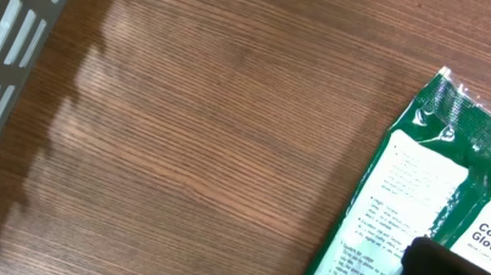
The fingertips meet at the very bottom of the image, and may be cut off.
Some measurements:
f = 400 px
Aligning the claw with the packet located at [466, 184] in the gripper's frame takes 168 millimetres to the right and 70 millimetres down.
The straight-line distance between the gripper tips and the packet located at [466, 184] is 225 millimetres.
